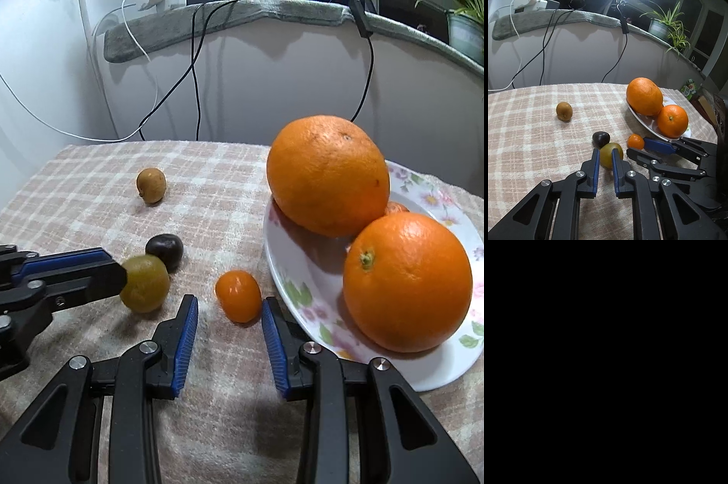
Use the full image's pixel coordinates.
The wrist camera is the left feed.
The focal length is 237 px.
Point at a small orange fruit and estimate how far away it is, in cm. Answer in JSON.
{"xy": [239, 296], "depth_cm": 11.9}
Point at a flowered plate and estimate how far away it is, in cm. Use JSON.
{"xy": [306, 308], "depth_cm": 9.9}
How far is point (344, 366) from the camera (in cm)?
6.8
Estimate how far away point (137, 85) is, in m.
0.367
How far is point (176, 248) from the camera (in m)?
0.147
